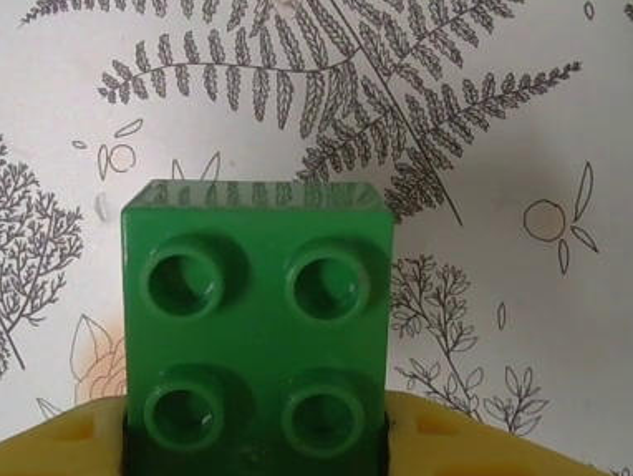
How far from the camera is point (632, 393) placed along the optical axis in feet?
0.47

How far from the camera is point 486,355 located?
14.2 cm

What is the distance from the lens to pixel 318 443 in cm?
8.0

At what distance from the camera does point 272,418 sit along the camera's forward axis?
82mm

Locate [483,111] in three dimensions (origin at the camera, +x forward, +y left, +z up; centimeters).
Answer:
(12.9, -3.2, 2.5)

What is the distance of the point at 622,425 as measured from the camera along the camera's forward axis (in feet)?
0.48

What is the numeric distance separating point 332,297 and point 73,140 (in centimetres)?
8.1

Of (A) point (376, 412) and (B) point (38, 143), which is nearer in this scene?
(A) point (376, 412)

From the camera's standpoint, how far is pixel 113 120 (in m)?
0.13

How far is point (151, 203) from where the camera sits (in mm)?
77

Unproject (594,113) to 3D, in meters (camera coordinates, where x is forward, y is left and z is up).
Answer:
(0.129, -0.053, 0.024)

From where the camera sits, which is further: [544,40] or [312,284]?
[544,40]

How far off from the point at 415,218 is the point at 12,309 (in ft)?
0.30

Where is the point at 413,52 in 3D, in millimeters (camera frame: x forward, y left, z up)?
(127, -19, 36)

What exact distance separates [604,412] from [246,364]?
0.315 feet

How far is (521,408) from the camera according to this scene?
0.476 ft

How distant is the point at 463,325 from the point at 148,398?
81 mm

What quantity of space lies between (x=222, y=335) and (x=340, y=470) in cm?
2.2

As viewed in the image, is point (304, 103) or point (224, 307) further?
point (304, 103)

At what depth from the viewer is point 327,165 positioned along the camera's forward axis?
0.13 m
